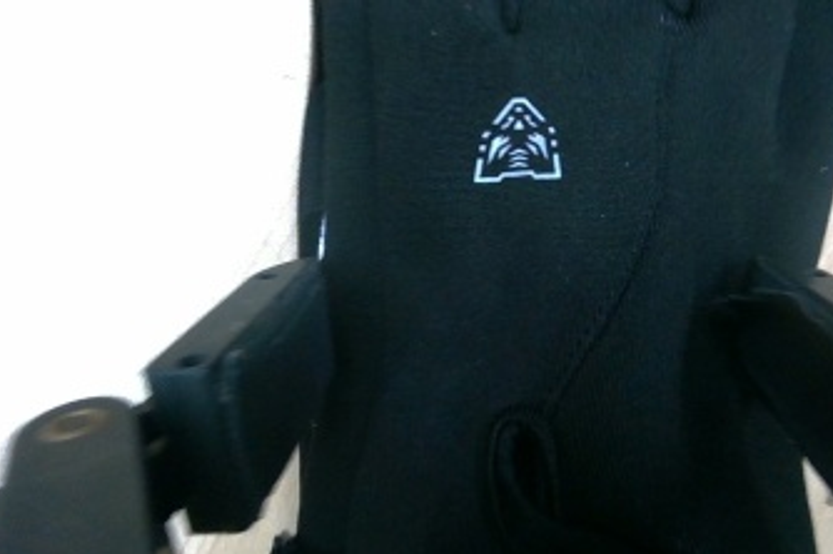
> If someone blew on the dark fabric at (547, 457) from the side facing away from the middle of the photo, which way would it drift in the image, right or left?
left
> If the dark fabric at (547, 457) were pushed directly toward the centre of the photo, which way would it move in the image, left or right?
left
